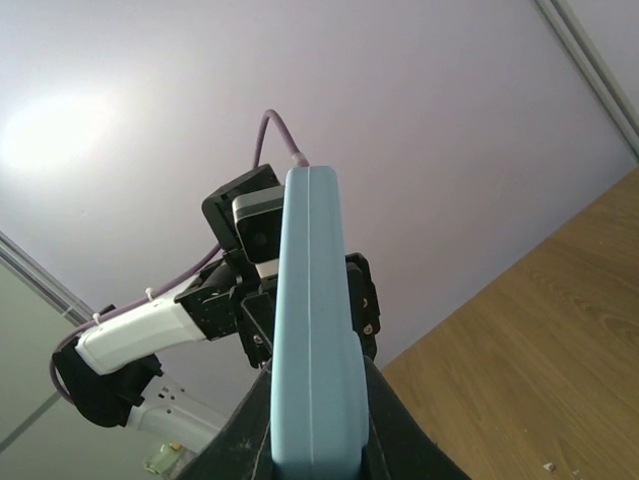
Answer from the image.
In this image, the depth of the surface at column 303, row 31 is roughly 26.4 inches.
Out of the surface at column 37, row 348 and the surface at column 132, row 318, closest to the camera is the surface at column 132, row 318.
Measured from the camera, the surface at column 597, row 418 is 16.6 inches away.
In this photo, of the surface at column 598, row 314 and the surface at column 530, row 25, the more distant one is the surface at column 530, row 25.
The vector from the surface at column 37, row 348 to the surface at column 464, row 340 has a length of 34.6 inches.
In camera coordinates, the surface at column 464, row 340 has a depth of 26.4 inches.
